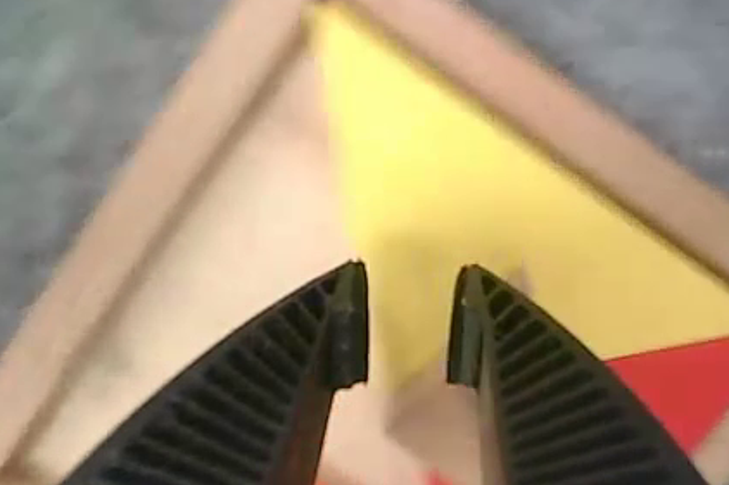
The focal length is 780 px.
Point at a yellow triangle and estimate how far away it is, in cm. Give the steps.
Location: (448, 192)
Opposite edges: (390, 372), (547, 157)
Size in pixels = √((547 − 390)² + (372 − 157)²) = 266 px
True size ≈ 4.8 cm
Depth = focal length × true size ÷ size in pixels = 780 × 4.8 ÷ 266 = 14.1 cm
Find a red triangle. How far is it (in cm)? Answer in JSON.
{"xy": [690, 384], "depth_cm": 14.3}
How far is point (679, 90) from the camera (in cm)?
14.3
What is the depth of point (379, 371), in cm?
14.4
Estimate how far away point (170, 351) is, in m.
0.145
